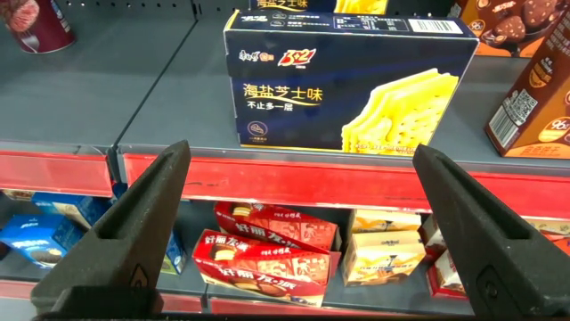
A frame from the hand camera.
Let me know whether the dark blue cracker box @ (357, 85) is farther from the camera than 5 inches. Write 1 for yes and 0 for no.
1
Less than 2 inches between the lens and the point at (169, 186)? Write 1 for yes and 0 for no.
0
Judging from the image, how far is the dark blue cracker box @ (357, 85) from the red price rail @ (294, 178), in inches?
They're about 3.6 inches apart.
